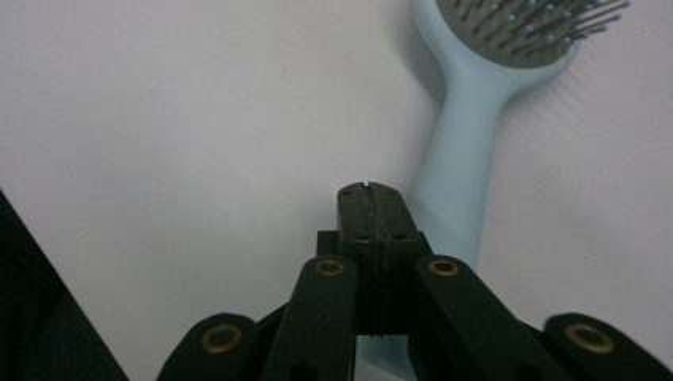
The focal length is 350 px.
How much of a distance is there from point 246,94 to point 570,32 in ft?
0.417

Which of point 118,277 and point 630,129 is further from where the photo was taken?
point 630,129

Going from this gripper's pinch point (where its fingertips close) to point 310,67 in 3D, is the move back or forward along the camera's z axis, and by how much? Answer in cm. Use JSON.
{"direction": "forward", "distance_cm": 3.0}

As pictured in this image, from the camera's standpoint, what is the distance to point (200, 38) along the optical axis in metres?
0.140

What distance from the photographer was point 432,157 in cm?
10.3

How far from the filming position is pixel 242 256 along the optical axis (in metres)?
0.122

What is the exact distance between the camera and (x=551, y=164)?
14.3 centimetres

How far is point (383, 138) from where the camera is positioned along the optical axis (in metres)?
0.138

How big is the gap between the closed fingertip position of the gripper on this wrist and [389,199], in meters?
0.020

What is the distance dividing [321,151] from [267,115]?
26 mm

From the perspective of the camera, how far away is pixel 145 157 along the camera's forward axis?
0.126 metres

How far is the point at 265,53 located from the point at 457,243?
106 mm

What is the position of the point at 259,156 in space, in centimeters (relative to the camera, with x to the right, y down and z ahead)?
(-2.9, -1.3, 13.1)

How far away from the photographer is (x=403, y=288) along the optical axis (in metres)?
0.080

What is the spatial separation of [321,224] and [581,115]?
0.125 meters

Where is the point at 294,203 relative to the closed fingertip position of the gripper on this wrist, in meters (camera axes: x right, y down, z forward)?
(-0.024, -0.003, 0.016)

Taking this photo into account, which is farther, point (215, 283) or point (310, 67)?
point (310, 67)

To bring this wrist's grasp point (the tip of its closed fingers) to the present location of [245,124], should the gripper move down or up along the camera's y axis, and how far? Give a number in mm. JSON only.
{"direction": "up", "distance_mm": 34}

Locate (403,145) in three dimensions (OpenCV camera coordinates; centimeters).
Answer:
(2.8, -1.8, 13.8)

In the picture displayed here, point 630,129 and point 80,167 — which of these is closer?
point 80,167

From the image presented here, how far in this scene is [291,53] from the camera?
0.143 m

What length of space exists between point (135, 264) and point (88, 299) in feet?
0.058

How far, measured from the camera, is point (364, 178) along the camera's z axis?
133 millimetres

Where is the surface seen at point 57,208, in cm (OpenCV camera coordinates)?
(-9.6, 0.6, 11.9)

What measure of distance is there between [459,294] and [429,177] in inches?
1.69
